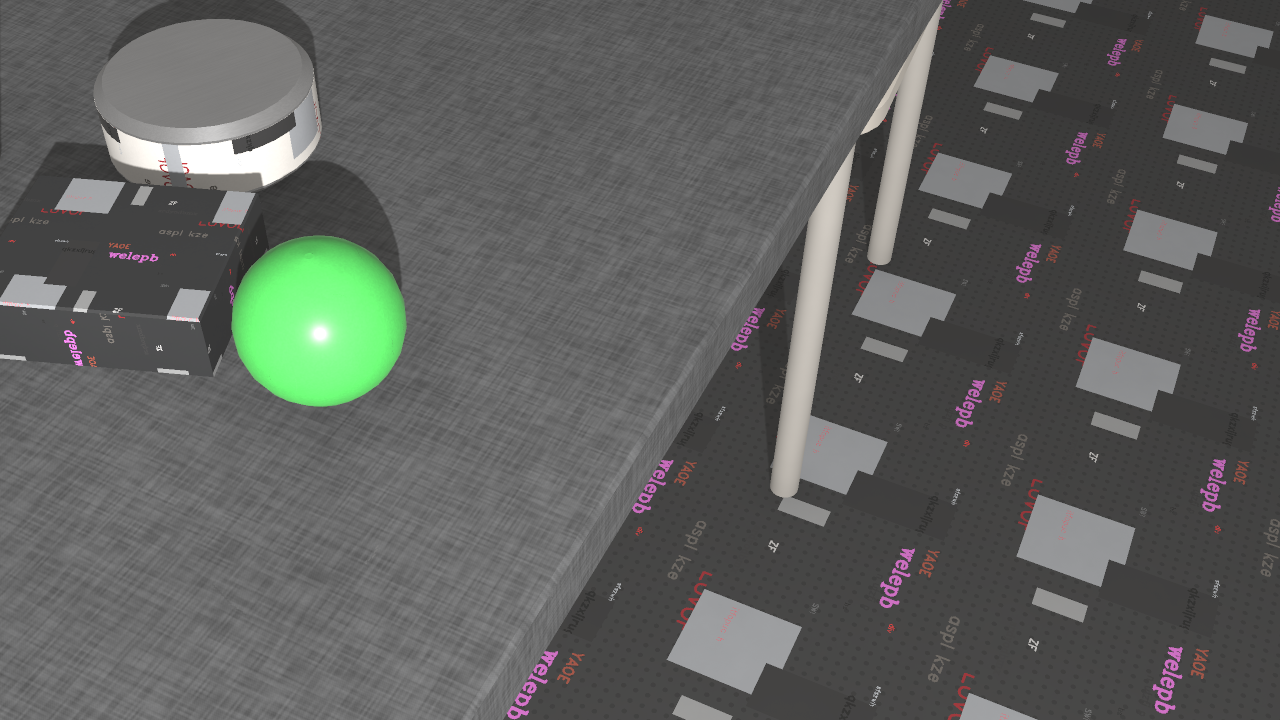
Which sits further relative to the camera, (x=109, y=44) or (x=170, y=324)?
(x=109, y=44)

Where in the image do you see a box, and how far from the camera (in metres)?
[125,274], 0.493 metres

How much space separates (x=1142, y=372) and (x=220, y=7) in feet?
3.85

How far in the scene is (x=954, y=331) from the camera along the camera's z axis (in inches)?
62.88

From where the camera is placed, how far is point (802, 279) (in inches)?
48.38

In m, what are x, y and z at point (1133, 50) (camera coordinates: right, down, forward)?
(0.693, -0.435, 2.020)

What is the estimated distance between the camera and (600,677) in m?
1.27

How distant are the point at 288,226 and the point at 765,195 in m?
0.19

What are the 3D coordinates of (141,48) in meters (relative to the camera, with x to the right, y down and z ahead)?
(-0.201, -0.125, 0.579)

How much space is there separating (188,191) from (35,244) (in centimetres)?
5.6

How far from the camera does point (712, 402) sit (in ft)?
4.95

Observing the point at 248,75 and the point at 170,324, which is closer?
the point at 170,324

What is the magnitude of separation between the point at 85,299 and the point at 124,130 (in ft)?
0.30

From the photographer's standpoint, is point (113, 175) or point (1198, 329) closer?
point (113, 175)

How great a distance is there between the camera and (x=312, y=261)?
0.46 meters

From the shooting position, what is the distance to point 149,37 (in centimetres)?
58.5

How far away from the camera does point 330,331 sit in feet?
1.48

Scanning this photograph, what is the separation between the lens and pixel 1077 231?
172.9cm
